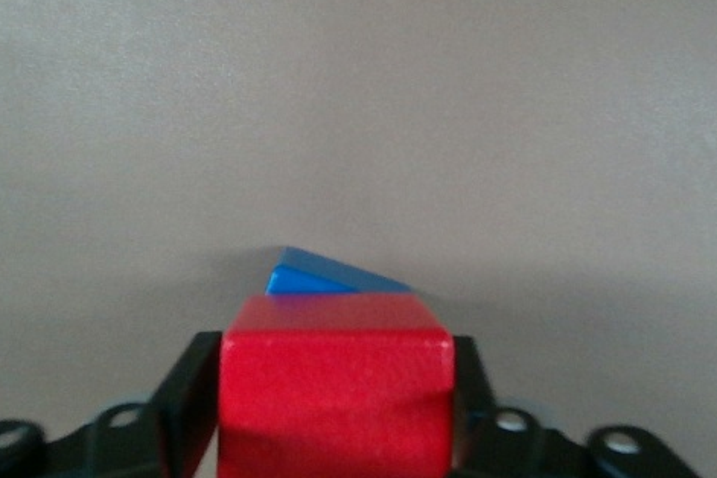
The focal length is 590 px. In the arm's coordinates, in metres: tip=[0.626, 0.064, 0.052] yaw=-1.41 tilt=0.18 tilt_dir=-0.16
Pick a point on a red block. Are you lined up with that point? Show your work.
Red block: at (337, 414)
Spot straight below the gripper: (339, 366)
Error right in the image ≈ 0.000 m
Error up in the image ≈ 0.000 m
Image right, in the arm's axes = (cos(yaw), sin(yaw)) = (cos(-1.41), sin(-1.41)) = (0.160, -0.987)
Image up, in the arm's axes = (-sin(yaw), cos(yaw)) = (0.987, 0.160)
Move = error right × image right + error up × image up = 0.000 × (0.160, -0.987) + 0.000 × (0.987, 0.160) = (0.000, 0.000) m
Goal = tip + move = (0.626, 0.064) + (0.000, 0.000) = (0.626, 0.064) m
Distance to move = √(0.000² + 0.000²) = 0.000 m
Lined up (within 0.02 m)? 0.000 < 0.02, so yes
